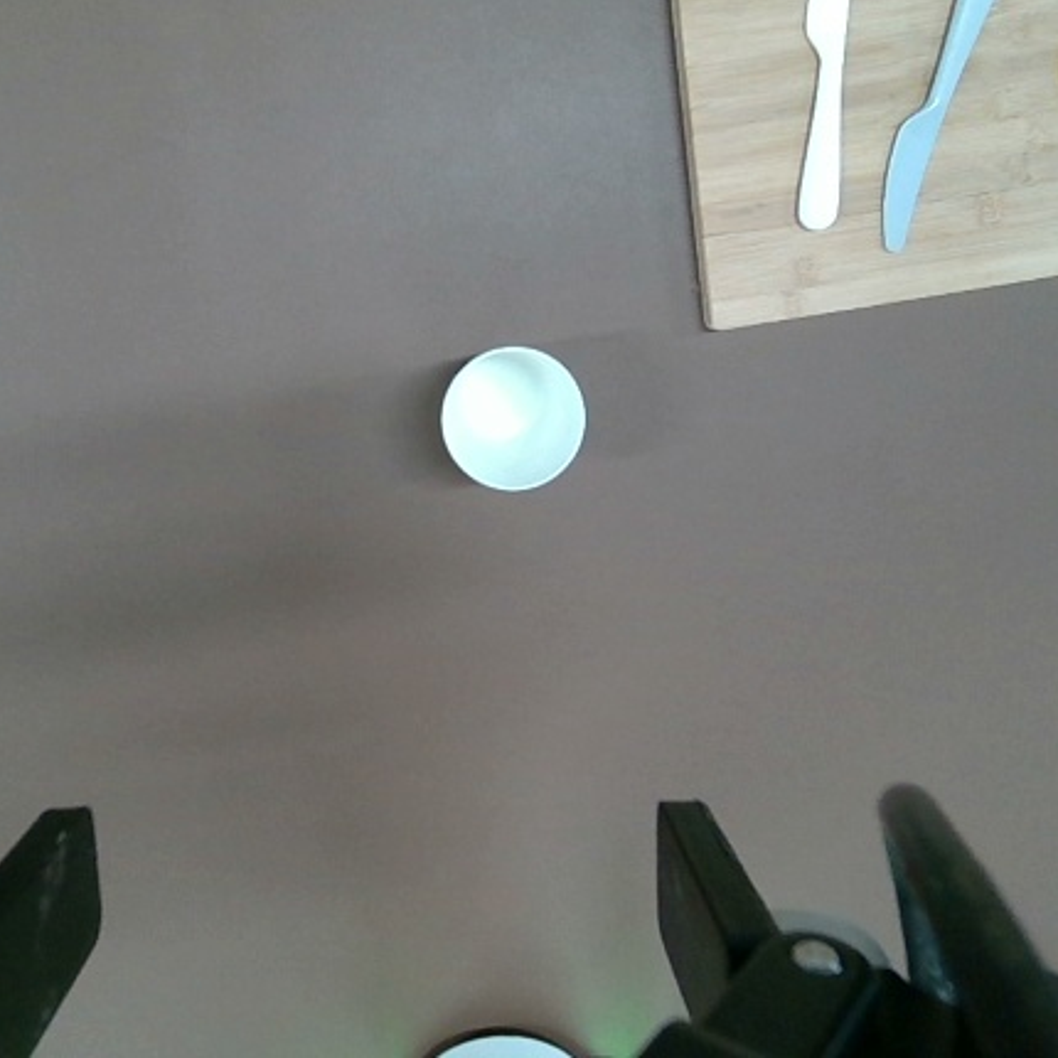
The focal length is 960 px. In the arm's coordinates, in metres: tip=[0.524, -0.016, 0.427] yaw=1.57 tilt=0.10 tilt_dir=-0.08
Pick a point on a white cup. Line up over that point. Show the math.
White cup: at (513, 419)
Where the gripper would land: (418, 415)
Gap right in the picture: about 0.057 m
Gap up in the picture: about -0.001 m
Picture right, in the arm's axes = (cos(yaw), sin(yaw)) = (cos(1.57), sin(1.57)) = (0.001, 1.000)
Picture up, in the arm's axes = (-sin(yaw), cos(yaw)) = (-1.000, 0.001)
Move = gap right * picture right + gap up * picture up = 0.057 * (0.001, 1.000) + (-0.001) * (-1.000, 0.001) = (0.001, 0.057) m
Goal = tip + move = (0.524, -0.016) + (0.001, 0.057) = (0.525, 0.041) m
Length of the move = sqrt(0.001^2 + 0.057^2) = 0.057 m
Lined up before moving (within 0.02 m)? 0.057 >= 0.02, so no
